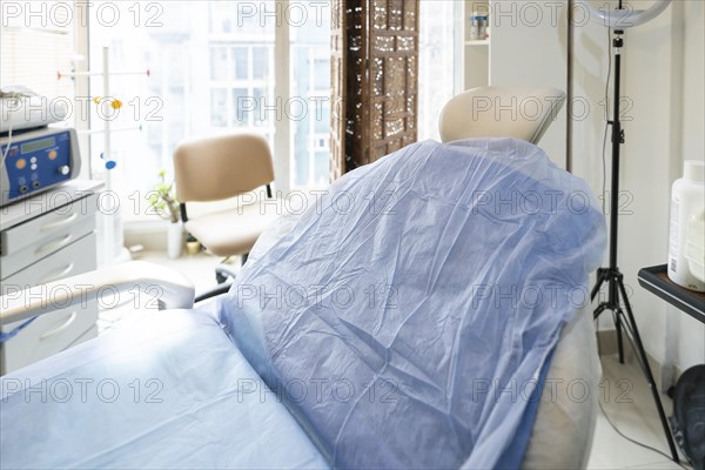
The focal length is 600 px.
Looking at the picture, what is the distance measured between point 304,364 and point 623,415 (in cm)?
149

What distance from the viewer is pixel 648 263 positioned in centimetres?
228

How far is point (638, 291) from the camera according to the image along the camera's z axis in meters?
2.37

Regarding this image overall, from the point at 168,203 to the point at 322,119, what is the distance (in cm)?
112

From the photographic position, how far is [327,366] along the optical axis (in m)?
1.01

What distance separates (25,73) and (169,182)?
1.19 metres

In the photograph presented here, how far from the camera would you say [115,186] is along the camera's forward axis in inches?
150

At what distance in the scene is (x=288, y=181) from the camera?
11.4ft

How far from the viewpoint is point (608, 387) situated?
87.5 inches

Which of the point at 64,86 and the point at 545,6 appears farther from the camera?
the point at 64,86

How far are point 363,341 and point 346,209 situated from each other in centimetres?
36

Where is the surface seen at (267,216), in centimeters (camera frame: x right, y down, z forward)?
(-39, -8, 271)

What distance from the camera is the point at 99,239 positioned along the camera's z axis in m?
3.19

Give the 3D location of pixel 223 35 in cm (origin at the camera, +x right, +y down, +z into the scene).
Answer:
(-81, -126, 376)

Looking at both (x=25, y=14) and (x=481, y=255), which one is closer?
(x=481, y=255)

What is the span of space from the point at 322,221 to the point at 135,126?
268 centimetres

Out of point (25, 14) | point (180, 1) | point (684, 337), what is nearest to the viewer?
point (684, 337)

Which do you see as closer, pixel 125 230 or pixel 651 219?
pixel 651 219

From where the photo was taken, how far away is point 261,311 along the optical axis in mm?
1166

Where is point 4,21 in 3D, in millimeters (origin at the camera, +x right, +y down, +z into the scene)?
(-1554, -951, 2656)

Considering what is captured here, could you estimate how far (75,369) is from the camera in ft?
3.41

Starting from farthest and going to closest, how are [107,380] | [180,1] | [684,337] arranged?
[180,1]
[684,337]
[107,380]

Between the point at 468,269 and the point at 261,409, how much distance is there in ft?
1.36
